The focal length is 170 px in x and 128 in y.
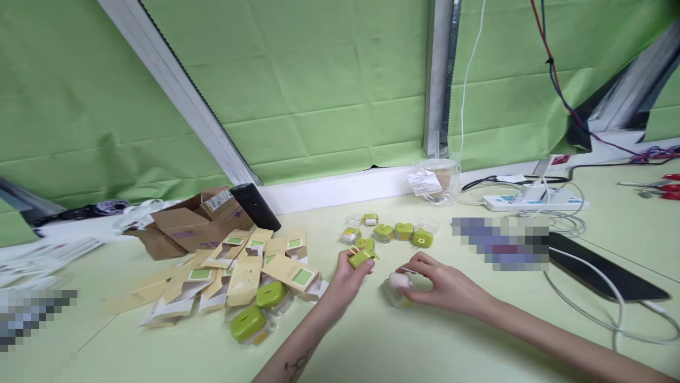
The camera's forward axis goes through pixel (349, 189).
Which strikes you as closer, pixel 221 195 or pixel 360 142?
pixel 221 195

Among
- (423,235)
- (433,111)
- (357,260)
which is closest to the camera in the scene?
(357,260)

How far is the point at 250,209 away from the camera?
1.656 feet

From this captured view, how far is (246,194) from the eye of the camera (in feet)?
1.57

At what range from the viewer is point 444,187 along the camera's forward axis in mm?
541

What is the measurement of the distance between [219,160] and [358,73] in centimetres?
59.2

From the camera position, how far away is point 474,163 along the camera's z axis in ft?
2.12

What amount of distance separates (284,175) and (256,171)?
0.11 m

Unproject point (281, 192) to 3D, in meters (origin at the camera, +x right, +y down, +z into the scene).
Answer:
(-0.248, 0.013, 0.620)

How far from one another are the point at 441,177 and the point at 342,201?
353 mm

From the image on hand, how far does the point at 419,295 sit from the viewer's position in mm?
244

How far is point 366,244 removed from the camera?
0.40 meters

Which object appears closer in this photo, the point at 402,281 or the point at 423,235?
the point at 402,281

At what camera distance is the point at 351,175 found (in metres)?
0.59

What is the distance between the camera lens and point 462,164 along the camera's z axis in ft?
2.13

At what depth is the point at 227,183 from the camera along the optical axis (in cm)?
69.7

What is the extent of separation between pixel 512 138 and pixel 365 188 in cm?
58.2

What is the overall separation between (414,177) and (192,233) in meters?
0.68

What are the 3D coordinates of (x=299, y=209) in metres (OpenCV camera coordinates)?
(-0.193, 0.100, 0.661)

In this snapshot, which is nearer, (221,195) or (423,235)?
(423,235)

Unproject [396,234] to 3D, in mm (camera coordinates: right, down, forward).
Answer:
(122, 156, 442)

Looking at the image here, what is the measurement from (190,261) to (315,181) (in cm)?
41.1

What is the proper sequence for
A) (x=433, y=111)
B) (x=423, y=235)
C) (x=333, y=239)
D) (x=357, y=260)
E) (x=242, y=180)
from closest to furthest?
(x=357, y=260) < (x=423, y=235) < (x=333, y=239) < (x=433, y=111) < (x=242, y=180)
